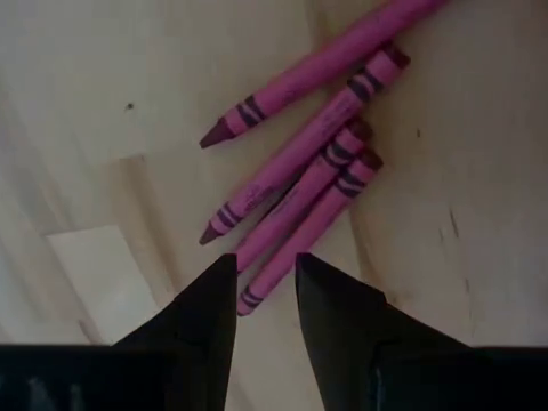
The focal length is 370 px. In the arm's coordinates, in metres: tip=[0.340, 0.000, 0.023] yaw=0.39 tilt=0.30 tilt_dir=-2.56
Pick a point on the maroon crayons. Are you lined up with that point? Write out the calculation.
Maroon crayons: at (300, 183)
Where the gripper would land: (287, 240)
Offset right in the picture ≈ 0.003 m
Offset up in the picture ≈ 0.020 m
Picture right, in the arm's axes = (cos(yaw), sin(yaw)) = (cos(0.39), sin(0.39)) = (0.925, 0.380)
Picture up, in the arm's axes = (-sin(yaw), cos(yaw)) = (-0.380, 0.925)
Move = offset right * picture right + offset up * picture up = 0.003 * (0.925, 0.380) + 0.020 * (-0.380, 0.925) = (-0.005, 0.020) m
Target = tip + move = (0.340, 0.000) + (-0.005, 0.020) = (0.335, 0.020) m
Distance to move = sqrt((-0.005)^2 + 0.020^2) = 0.021 m
Lined up (within 0.02 m)? 0.021 >= 0.02, so no
